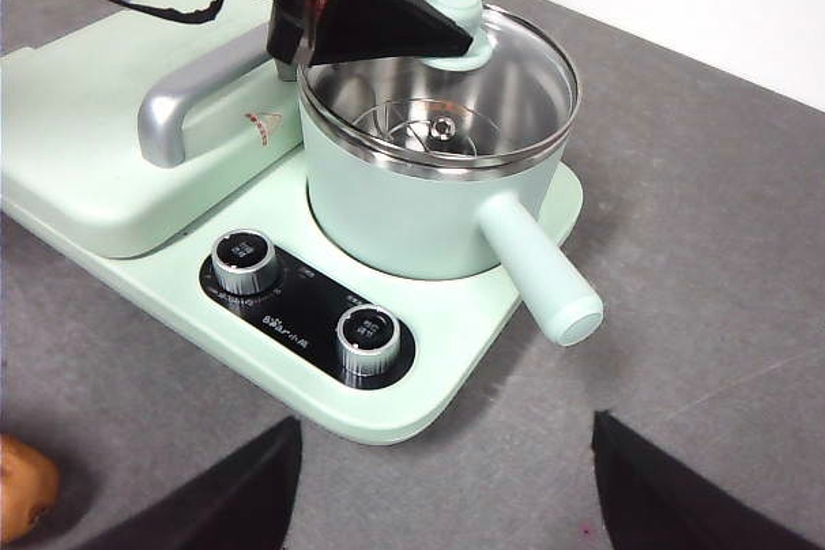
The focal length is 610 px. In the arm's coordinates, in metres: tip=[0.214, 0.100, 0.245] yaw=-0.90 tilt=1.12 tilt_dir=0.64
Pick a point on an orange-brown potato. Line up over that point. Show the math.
Orange-brown potato: pixel (29, 474)
Going straight down, the gripper lands: below the image
Offset right in the image ≈ -0.184 m
Offset up in the image ≈ 0.069 m
Image right, in the arm's axes = (cos(yaw), sin(yaw)) = (cos(-0.90), sin(-0.90)) = (0.622, -0.783)
Image up, in the arm's axes = (-sin(yaw), cos(yaw)) = (0.783, 0.622)
Move = offset right × image right + offset up × image up = -0.184 × (0.622, -0.783) + 0.069 × (0.783, 0.622) = (-0.060, 0.187) m
Goal = tip + move = (0.214, 0.100) + (-0.060, 0.187) = (0.154, 0.287) m
Length of the move = √((-0.060)² + 0.187²) = 0.196 m
Lined up before moving (within 0.02 m)? 0.196 ≥ 0.02, so no
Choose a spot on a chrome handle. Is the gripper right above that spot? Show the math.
Chrome handle: pixel (165, 106)
Going straight down, the gripper lands: below the image
Offset right in the image ≈ -0.149 m
Offset up in the image ≈ 0.238 m
Image right, in the arm's axes = (cos(yaw), sin(yaw)) = (cos(-0.90), sin(-0.90)) = (0.622, -0.783)
Image up, in the arm's axes = (-sin(yaw), cos(yaw)) = (0.783, 0.622)
Move = offset right × image right + offset up × image up = -0.149 × (0.622, -0.783) + 0.238 × (0.783, 0.622) = (0.094, 0.265) m
Goal = tip + move = (0.214, 0.100) + (0.094, 0.265) = (0.308, 0.365) m
Length of the move = √(0.094² + 0.265²) = 0.281 m
Lined up (within 0.02 m)? 0.281 ≥ 0.02, so no
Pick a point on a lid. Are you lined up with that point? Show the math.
Lid: pixel (504, 112)
Going straight down, the gripper lands: below the image
Offset right in the image ≈ 0.042 m
Offset up in the image ≈ 0.283 m
Image right, in the arm's axes = (cos(yaw), sin(yaw)) = (cos(-0.90), sin(-0.90)) = (0.622, -0.783)
Image up, in the arm's axes = (-sin(yaw), cos(yaw)) = (0.783, 0.622)
Move = offset right × image right + offset up × image up = 0.042 × (0.622, -0.783) + 0.283 × (0.783, 0.622) = (0.248, 0.143) m
Goal = tip + move = (0.214, 0.100) + (0.248, 0.143) = (0.462, 0.243) m
Length of the move = √(0.248² + 0.143²) = 0.286 m
Lined up (within 0.02 m)? 0.286 ≥ 0.02, so no
